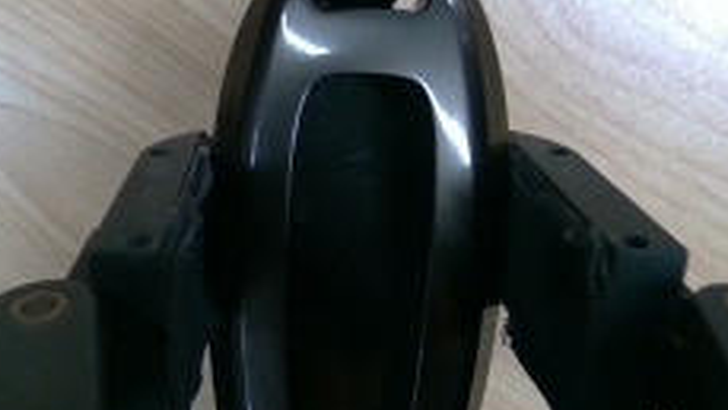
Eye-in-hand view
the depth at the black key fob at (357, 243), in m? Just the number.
0.091
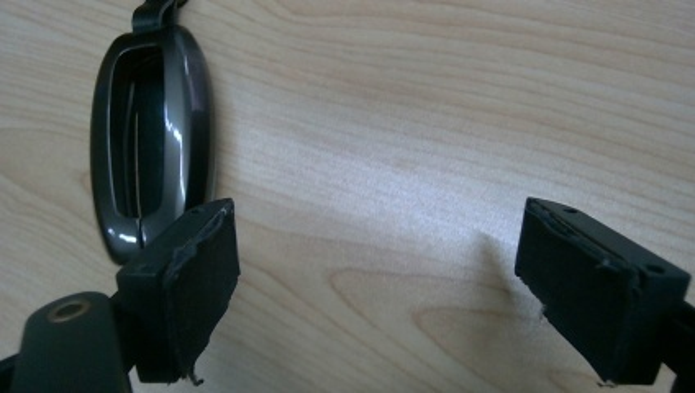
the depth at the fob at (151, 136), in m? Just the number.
0.123
